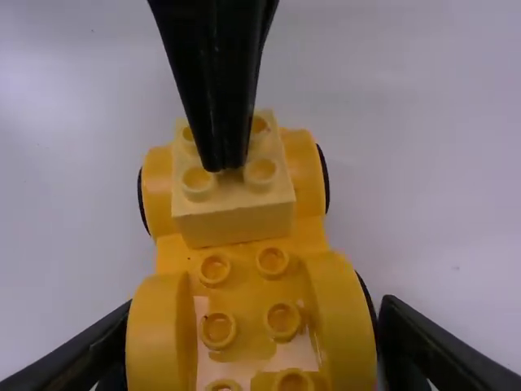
Prompt: gap between jaw tips and the pale yellow brick at (231, 216)? Report lengths in cm. Roughly is fine.
Response: 3

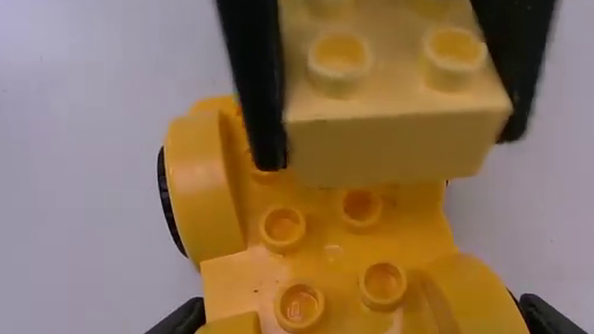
Prompt: gap between jaw tips and the pale yellow block at (385, 97)? Report lengths in cm. Roughly is fine.
Response: 5

